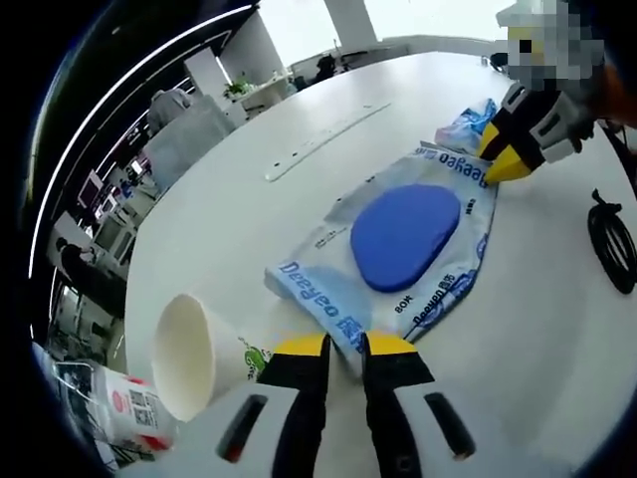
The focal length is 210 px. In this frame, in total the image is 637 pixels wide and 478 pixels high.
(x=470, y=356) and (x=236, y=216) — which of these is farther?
(x=236, y=216)

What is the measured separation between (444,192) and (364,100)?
0.378 metres

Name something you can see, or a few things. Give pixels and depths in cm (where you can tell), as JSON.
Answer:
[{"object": "long socket strip", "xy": [321, 141], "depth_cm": 32.1}, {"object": "coiled black cable", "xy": [608, 239]}, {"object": "white paper cup", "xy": [188, 354], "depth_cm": 8.1}, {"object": "white table", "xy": [248, 228], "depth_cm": 24.5}, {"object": "red-labelled bottle", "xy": [135, 419]}]

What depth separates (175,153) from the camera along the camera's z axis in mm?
716

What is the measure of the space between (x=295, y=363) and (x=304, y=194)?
0.668 feet

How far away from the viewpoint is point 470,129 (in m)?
0.171

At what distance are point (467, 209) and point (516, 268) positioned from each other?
0.217 feet

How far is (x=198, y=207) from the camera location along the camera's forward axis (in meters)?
0.351

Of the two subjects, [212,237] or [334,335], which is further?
[212,237]

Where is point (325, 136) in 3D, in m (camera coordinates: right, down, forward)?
(-0.023, -0.185, 0.328)

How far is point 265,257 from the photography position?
0.678 ft

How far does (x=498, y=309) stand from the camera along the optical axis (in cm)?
11.1

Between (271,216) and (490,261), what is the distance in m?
0.232

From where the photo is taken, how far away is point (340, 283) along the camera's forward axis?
5.99 inches

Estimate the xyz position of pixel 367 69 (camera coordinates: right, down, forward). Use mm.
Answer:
(132, -815, 720)

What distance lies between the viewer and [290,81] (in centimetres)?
184.8

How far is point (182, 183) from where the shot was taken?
53.7cm

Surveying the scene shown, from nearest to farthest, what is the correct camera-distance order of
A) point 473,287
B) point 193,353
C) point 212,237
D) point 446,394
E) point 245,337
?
point 446,394
point 193,353
point 473,287
point 245,337
point 212,237
